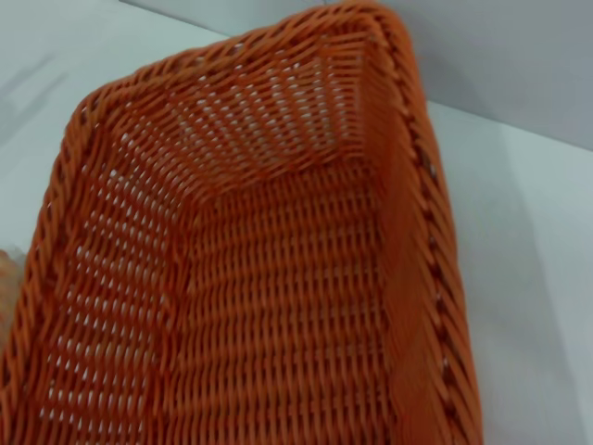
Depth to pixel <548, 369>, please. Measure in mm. Depth: 284 mm.
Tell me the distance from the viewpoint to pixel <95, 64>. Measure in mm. Maybe 576 mm.
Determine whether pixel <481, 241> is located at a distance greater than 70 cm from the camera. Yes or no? no
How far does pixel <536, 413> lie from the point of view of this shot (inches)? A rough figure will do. Around 11 in.
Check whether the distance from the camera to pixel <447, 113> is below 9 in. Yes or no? no
